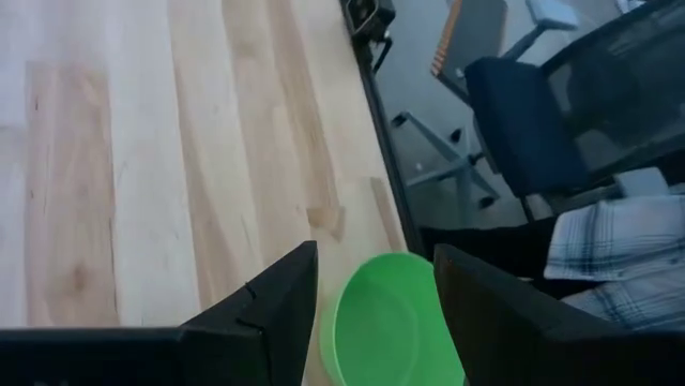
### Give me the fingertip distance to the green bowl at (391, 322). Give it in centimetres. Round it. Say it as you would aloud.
Twenty-one centimetres.

